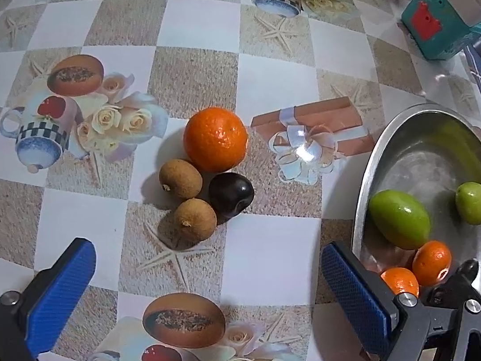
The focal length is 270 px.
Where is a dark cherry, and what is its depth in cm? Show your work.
Pixel: (231, 194)
Edge pixels: (209, 203), (251, 184)
Size in the image = √((251 - 209)² + (203 - 184)²) = 46 px
Physical size ≈ 2.8 cm
Depth = focal length × physical size / size in the image = 270 × 2.8 / 46 = 16.4 cm
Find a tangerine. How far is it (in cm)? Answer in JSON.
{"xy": [214, 139], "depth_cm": 15.5}
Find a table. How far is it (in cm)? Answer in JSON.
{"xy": [193, 25], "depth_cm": 21.4}
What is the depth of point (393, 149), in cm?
17.7
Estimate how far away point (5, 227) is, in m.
0.164
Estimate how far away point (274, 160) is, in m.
0.187
